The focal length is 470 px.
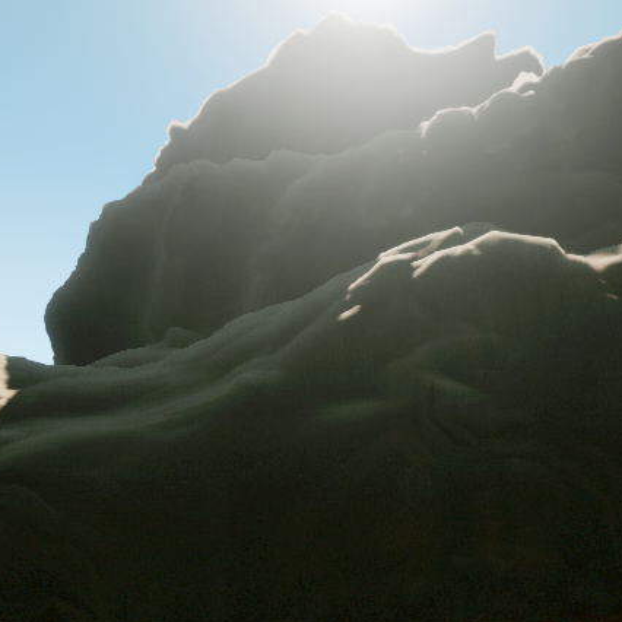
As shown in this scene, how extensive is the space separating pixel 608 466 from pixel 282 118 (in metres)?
44.3

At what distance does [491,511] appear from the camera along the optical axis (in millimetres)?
9106

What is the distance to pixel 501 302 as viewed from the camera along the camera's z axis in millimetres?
10263

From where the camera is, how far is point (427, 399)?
901cm

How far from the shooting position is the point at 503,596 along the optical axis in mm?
8971

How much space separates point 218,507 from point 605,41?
22714mm

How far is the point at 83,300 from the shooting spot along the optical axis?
30.9m

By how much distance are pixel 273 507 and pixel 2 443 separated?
638 centimetres

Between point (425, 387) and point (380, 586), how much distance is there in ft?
13.5

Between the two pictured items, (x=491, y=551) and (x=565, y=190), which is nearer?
(x=491, y=551)

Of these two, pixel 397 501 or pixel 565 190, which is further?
pixel 565 190

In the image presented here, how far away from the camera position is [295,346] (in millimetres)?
11160

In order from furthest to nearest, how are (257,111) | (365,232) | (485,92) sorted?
1. (485,92)
2. (257,111)
3. (365,232)

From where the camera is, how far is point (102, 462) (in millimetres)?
8762

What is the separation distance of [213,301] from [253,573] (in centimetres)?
2148

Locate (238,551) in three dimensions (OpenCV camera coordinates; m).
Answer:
(-1.32, 4.41, 8.16)

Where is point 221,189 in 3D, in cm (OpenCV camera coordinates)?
(-548, -733, 2998)

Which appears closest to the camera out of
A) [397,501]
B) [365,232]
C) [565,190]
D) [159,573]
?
[159,573]

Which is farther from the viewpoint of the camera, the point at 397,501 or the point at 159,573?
the point at 397,501

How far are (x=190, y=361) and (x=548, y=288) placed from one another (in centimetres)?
1058

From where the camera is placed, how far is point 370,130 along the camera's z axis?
48128mm

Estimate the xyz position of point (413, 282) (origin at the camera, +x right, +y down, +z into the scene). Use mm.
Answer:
(2584, -661, 11724)

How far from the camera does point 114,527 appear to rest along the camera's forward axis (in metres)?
8.75
